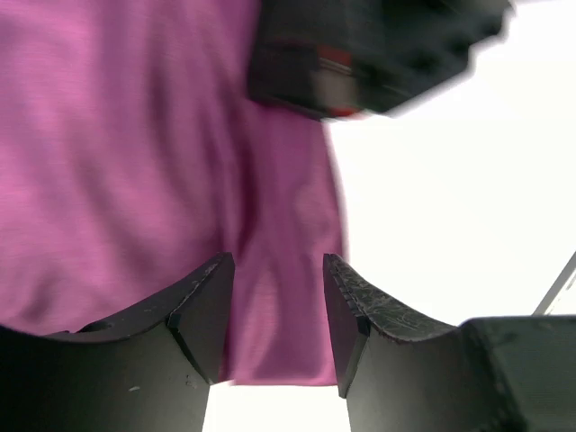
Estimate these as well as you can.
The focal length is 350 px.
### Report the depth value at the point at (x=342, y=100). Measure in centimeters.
9.5 cm

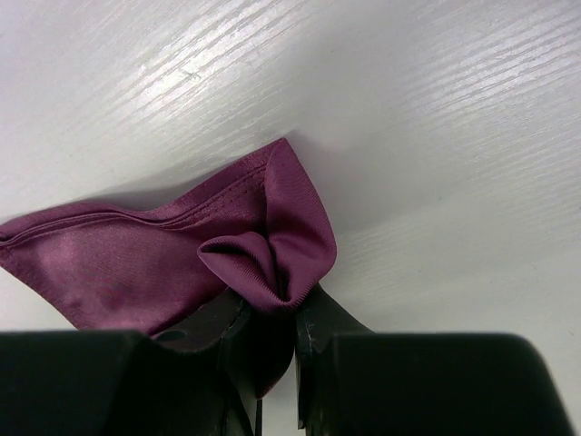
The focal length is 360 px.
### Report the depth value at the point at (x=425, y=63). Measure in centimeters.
11.5 cm

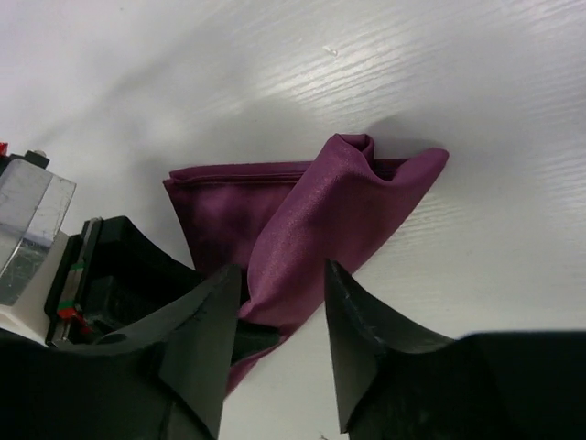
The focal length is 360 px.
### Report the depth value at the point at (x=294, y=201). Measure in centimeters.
17.5 cm

